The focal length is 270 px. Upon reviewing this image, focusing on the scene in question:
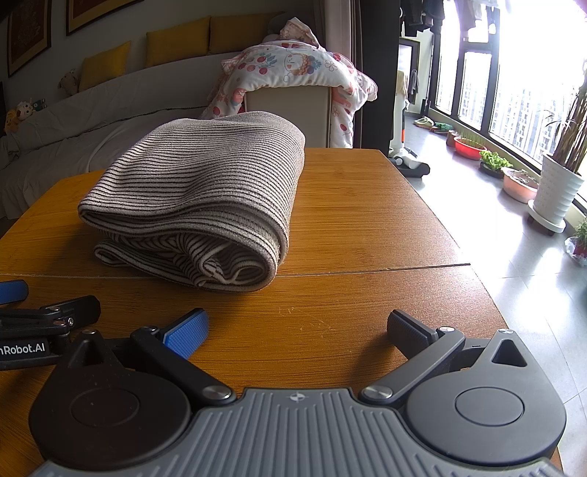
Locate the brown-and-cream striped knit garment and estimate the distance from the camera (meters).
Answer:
(194, 206), 0.151 meters

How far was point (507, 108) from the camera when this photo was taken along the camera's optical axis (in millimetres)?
1733

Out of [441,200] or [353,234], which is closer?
[353,234]

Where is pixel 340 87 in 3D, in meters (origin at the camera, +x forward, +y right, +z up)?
(0.637, 0.114, 0.431)

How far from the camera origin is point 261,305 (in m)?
0.167

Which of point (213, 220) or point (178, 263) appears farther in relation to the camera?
point (178, 263)

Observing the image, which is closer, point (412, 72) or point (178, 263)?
point (178, 263)

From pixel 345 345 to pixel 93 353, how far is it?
12.4 centimetres

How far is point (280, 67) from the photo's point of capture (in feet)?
1.929

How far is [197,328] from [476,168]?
2444 mm

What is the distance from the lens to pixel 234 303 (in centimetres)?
16.8

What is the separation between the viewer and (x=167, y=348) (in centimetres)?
8.0

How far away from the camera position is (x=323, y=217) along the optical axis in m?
0.243

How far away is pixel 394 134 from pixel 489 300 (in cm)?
160.1

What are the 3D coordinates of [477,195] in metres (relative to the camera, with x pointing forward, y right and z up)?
(1.498, 1.187, 0.353)

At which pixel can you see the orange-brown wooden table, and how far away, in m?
(367,220), 0.241 m

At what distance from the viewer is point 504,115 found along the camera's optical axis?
1810 mm

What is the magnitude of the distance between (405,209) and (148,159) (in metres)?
0.240

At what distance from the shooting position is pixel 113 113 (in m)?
1.173
